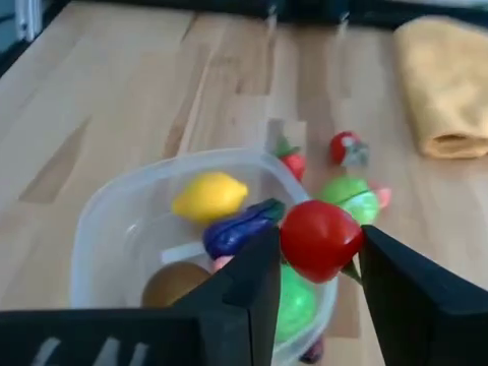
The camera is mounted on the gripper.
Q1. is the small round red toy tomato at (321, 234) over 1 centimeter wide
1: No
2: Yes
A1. 2

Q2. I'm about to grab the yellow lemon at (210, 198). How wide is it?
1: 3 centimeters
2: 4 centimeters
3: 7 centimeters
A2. 2

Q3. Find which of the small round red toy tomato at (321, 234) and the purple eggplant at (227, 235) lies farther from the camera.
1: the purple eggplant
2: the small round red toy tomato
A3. 1

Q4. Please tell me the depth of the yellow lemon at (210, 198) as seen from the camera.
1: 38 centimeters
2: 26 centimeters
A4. 2

